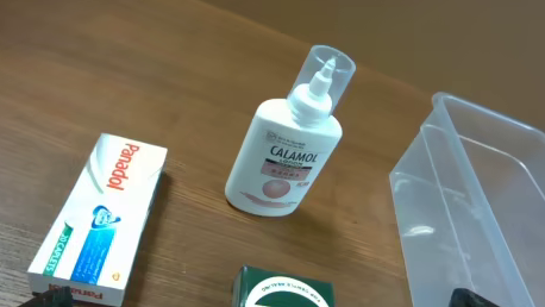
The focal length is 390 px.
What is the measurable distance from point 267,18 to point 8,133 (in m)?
0.41

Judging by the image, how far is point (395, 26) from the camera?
57.0 cm

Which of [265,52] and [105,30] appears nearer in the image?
[105,30]

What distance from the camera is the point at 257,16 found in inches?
23.29

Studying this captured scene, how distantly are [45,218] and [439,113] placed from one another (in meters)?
0.31

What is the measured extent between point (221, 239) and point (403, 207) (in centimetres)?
17.4

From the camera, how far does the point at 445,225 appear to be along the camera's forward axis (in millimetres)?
285

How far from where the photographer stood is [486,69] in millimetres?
586

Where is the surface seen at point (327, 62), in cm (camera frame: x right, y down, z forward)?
(3.3, -5.5, 23.8)

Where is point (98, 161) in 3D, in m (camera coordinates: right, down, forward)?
(-0.120, 0.005, 0.262)

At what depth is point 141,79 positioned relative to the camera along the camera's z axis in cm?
39.1

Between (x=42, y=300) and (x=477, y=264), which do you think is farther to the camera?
(x=477, y=264)

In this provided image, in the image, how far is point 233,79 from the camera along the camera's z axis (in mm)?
452

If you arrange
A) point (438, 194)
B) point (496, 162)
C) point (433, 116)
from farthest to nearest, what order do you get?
point (496, 162)
point (433, 116)
point (438, 194)

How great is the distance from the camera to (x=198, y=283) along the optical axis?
249mm

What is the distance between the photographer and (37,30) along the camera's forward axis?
1.293ft

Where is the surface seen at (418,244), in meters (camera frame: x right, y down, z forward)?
(0.119, 0.075, 0.314)

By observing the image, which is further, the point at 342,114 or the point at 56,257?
the point at 342,114

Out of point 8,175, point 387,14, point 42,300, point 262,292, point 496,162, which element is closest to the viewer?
point 42,300

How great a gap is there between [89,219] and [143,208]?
3.2 cm

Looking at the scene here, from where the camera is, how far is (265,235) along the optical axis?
29.9cm

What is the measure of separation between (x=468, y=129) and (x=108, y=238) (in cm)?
33.8

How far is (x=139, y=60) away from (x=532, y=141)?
399 mm
